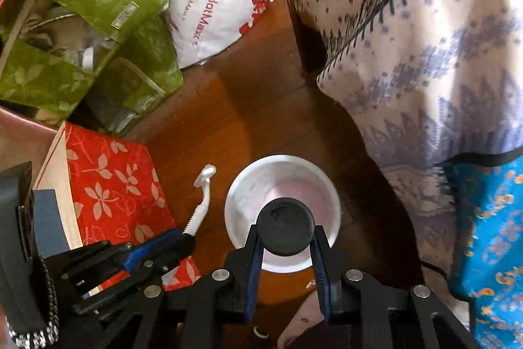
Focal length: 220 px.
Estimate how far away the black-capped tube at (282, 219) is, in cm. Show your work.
Physical span ~ 3.0 cm
Edge pixels: (274, 200), (297, 253)
Apparent span = sqrt((297 - 274)**2 + (253 - 200)**2) = 58 px
Depth = focal length * physical span / apparent span = 220 * 3.0 / 58 = 11.4 cm
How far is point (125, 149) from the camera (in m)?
0.506
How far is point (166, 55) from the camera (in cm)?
53.1
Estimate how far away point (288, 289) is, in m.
0.515
